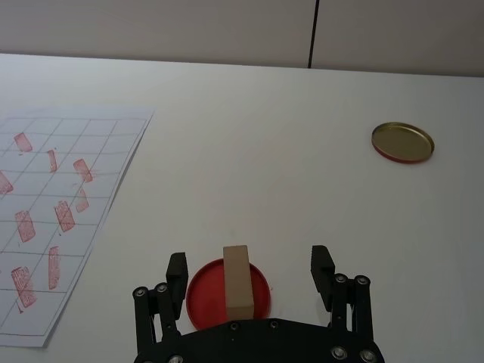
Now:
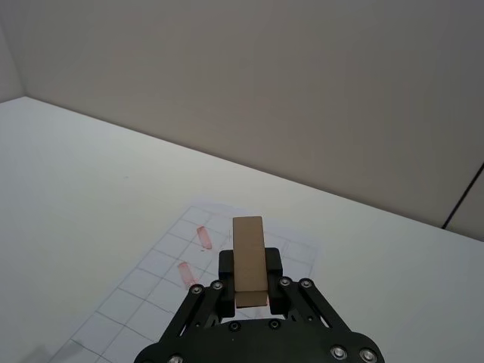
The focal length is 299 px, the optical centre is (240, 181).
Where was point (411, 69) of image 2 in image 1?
out of view
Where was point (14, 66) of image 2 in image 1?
out of view
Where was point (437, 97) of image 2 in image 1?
out of view
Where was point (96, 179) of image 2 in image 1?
out of view
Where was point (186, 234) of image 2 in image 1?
[2, 145]
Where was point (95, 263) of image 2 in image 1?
out of view
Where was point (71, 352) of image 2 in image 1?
out of view
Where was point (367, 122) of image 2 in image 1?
out of view
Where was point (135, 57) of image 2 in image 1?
out of view
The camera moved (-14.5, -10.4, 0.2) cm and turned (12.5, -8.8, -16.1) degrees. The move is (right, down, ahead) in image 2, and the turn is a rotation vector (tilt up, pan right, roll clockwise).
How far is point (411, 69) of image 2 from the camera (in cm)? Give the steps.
Match in image 1: out of view, so can't triangulate
Depth by eye ≈ 36.3 cm
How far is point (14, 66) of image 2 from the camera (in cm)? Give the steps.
Match in image 1: out of view, so can't triangulate
Depth by eye ≈ 66.0 cm
